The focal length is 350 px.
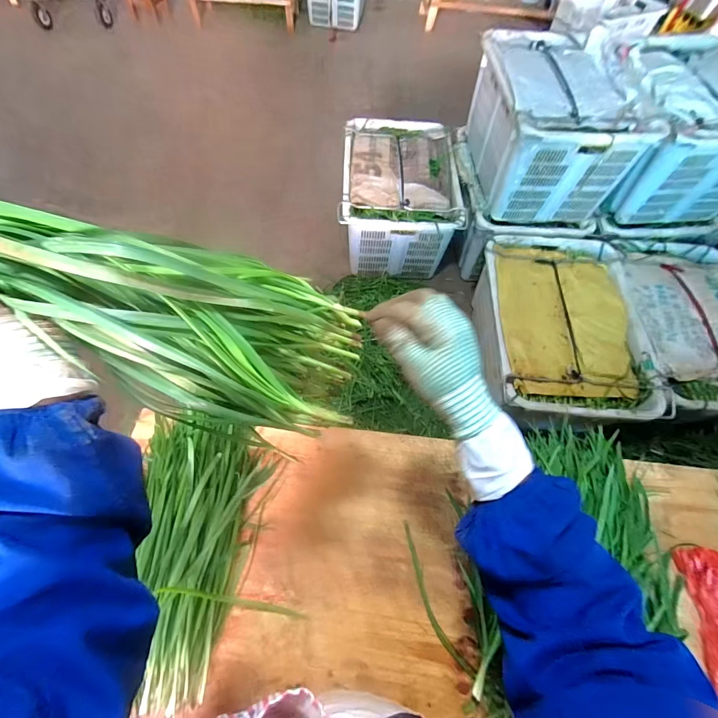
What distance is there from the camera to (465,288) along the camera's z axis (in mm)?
1758

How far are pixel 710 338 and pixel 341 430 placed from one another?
140.4cm

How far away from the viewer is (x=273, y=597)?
1.916ft

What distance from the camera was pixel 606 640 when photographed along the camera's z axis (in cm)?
24.4

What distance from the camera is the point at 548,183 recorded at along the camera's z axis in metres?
1.232

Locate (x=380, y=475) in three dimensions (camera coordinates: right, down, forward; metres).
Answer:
(0.041, 0.222, 0.675)

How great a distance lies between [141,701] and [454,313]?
66.7cm

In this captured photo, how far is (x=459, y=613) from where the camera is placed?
0.584m

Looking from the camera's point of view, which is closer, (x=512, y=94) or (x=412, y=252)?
(x=512, y=94)

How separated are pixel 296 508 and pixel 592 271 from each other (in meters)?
1.303

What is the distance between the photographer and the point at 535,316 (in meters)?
1.178

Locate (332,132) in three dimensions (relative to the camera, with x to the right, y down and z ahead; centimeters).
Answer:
(-17.6, -150.2, 234.4)

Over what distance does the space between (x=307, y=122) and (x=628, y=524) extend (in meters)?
2.711

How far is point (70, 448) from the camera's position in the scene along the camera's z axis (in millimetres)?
242

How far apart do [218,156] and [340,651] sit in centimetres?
249.7

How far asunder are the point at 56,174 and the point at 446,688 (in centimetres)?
277.5

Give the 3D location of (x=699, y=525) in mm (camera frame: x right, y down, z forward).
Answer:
(657, 321, 681)

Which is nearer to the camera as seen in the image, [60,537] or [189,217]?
[60,537]

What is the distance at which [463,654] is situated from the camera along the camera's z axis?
22.12 inches

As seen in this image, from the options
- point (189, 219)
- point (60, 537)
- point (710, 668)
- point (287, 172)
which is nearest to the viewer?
point (60, 537)

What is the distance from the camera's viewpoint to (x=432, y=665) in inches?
21.82

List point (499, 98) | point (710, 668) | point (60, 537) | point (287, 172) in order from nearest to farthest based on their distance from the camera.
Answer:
point (60, 537) → point (710, 668) → point (499, 98) → point (287, 172)
